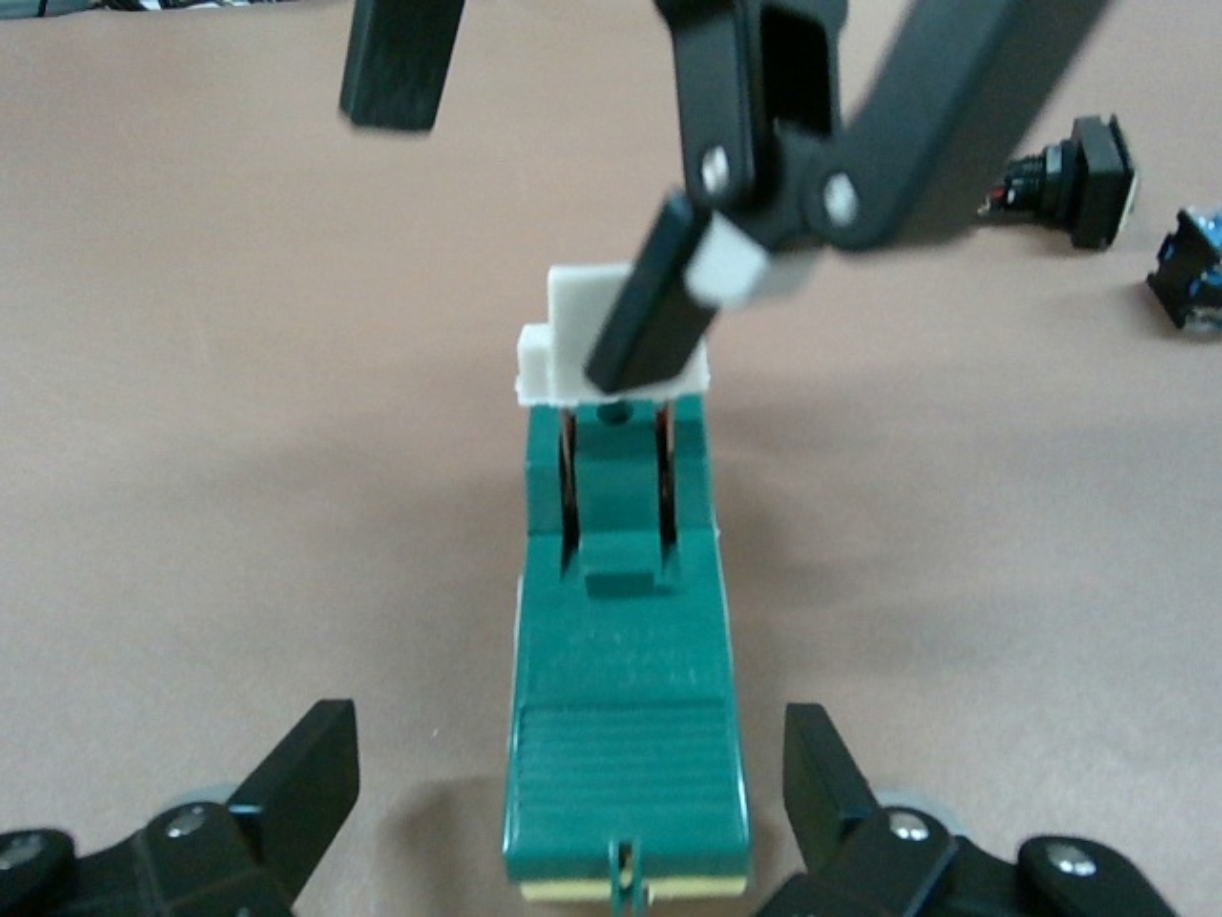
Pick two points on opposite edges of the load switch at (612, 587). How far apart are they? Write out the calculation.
Real size ≈ 4.4 cm
Endpoints: (518, 587), (724, 587)
Size in the image = 724 - 518 = 206 px
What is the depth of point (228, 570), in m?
0.20
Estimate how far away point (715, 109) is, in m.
0.12
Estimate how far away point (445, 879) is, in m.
0.15
